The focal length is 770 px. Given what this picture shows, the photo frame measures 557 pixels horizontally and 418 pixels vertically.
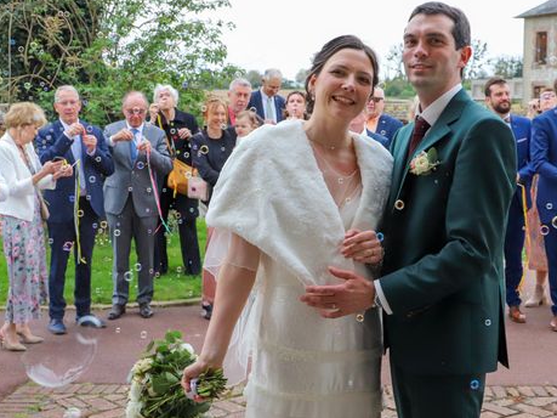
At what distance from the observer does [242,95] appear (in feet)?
31.4

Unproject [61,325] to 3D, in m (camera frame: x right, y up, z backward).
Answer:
(-2.18, -1.16, -7.75)

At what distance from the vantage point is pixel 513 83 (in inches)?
2078

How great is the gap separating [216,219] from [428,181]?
2.66ft

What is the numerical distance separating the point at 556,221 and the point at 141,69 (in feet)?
24.0

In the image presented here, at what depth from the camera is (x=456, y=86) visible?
9.47 feet

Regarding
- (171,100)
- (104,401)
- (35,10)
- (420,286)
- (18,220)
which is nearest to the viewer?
(420,286)

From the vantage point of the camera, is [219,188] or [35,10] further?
[35,10]

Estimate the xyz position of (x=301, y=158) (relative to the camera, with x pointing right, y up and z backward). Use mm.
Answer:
(88, 192, -2913)

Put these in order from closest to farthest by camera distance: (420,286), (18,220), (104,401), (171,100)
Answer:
(420,286)
(104,401)
(18,220)
(171,100)

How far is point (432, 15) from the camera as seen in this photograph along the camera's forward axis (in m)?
2.79

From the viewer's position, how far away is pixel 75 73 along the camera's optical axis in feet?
44.4

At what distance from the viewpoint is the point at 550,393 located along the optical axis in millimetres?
5929

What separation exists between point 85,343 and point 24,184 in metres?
1.59

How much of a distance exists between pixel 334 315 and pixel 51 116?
38.9ft

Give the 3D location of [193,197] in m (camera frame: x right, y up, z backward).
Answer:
(-1.04, 0.14, -9.39)

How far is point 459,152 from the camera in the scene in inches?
104

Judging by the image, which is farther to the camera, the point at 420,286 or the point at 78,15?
the point at 78,15

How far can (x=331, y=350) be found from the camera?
297 cm

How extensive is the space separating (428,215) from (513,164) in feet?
1.20

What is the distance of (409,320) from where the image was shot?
9.27 ft

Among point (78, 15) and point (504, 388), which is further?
point (78, 15)

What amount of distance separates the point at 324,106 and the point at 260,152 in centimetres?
31
